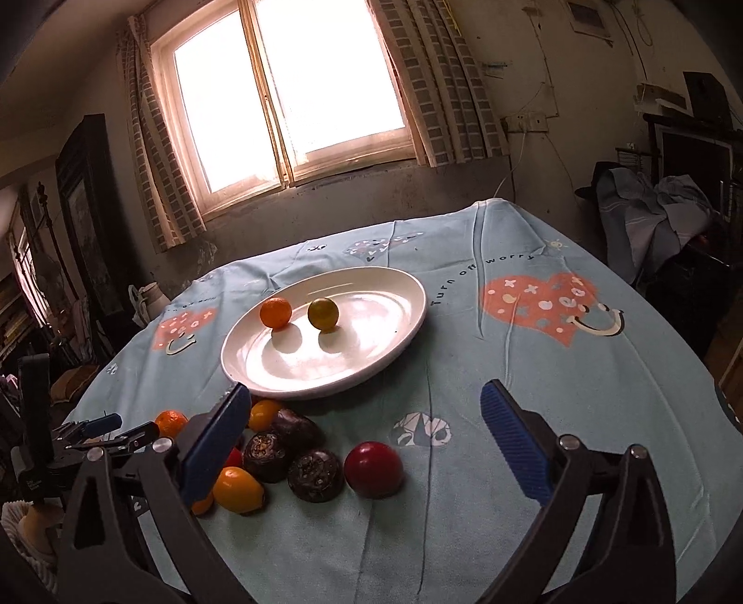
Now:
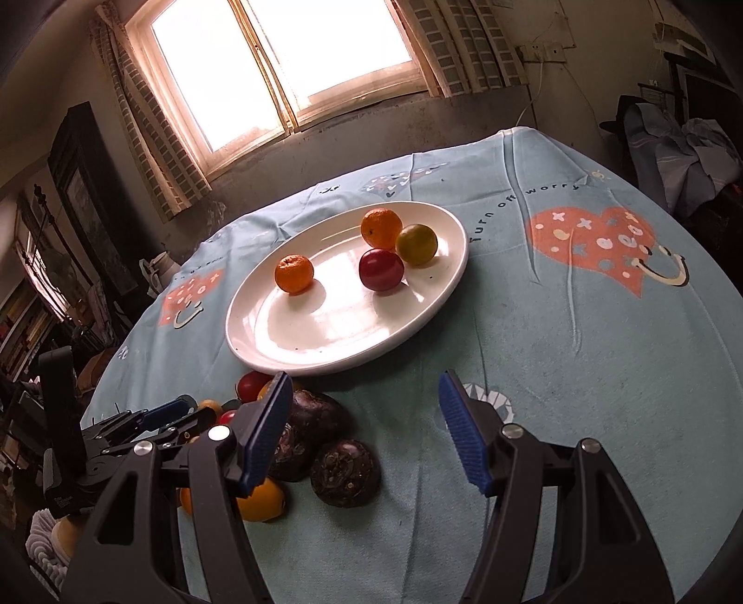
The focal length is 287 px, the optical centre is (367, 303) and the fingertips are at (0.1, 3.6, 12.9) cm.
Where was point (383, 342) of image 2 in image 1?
[350, 376]
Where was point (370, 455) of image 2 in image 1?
[336, 460]
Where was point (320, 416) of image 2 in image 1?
[300, 427]
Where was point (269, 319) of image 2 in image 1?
[258, 354]
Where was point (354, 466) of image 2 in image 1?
[323, 466]
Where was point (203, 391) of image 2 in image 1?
[194, 409]
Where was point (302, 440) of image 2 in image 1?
[283, 446]
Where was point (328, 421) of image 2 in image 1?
[305, 432]
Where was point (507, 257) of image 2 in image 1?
[460, 317]
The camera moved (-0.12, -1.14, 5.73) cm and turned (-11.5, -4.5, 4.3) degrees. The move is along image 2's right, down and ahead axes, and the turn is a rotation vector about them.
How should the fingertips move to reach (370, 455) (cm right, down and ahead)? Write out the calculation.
Match in image 1: (336, 460)
Lens distortion: too large to triangulate
Estimated depth ≈ 14.7 cm
Right of the camera ≈ 0.1 cm
Down from the camera ≈ 8.7 cm
From the fingertips = (right, down, depth) − fingertips = (0.1, 8.7, 14.7) − (0.1, 3.6, 12.9) = (0.0, 5.1, 1.8) cm
Between the fingers? no
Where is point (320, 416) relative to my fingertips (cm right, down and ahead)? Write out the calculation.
Match in image 1: (300, 427)
Lens distortion: too large to triangulate
Estimated depth ≈ 15.8 cm
Right of the camera ≈ -2.8 cm
Down from the camera ≈ 6.7 cm
From the fingertips = (right, down, depth) − fingertips = (-2.8, 6.7, 15.8) − (0.1, 3.6, 12.9) = (-2.9, 3.1, 2.9) cm
Between the fingers? no
